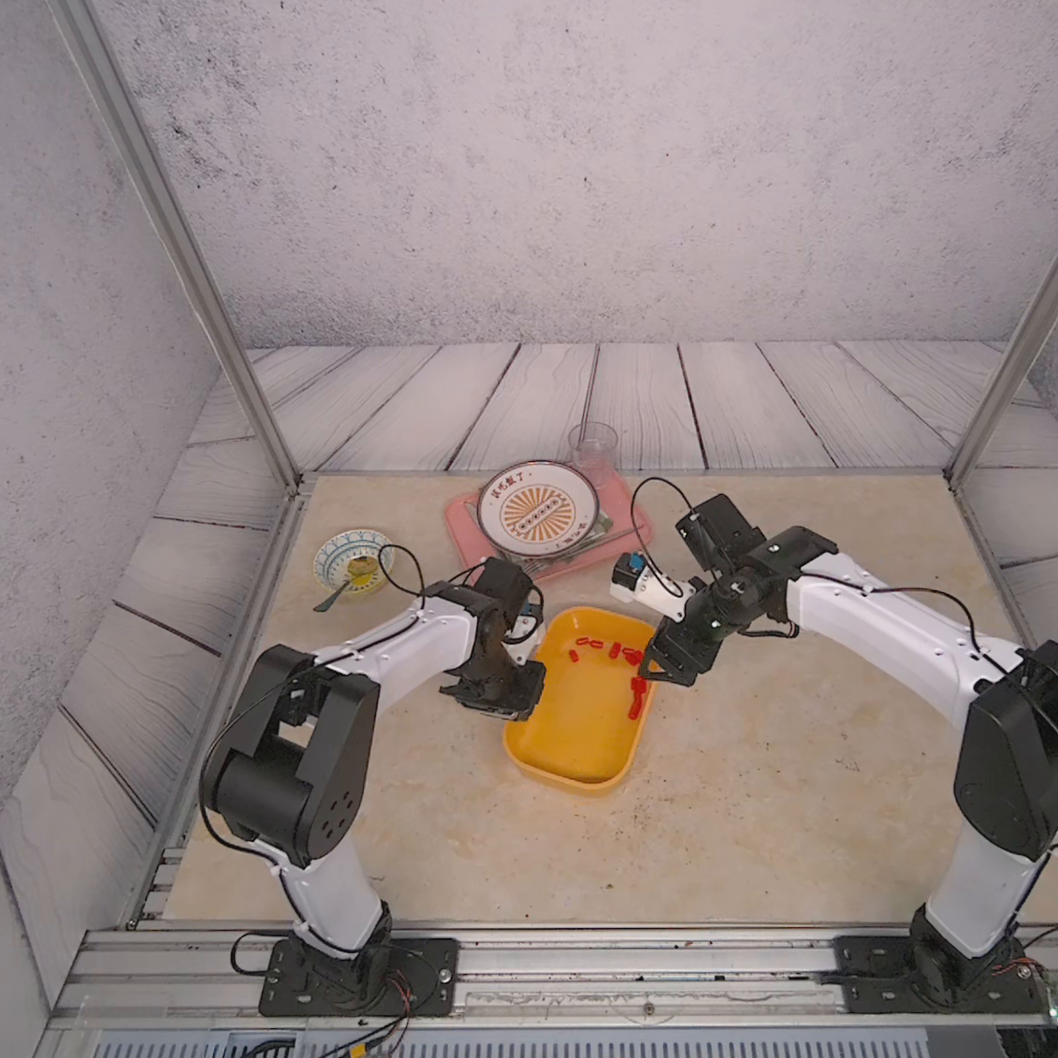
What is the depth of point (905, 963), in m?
0.748
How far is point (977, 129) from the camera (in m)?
0.853
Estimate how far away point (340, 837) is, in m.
0.509
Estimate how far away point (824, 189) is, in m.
0.908
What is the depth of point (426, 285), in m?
1.006
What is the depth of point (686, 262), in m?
0.983
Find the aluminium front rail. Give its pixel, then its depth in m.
(752, 981), 0.757 m
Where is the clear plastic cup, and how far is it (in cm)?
(592, 444), 121.6 cm
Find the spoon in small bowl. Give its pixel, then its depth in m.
(319, 607), 0.970 m
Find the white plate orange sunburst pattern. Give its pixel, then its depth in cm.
(543, 508), 116.2 cm
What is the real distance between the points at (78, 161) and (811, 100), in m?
0.824
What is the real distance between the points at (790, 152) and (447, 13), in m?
0.429
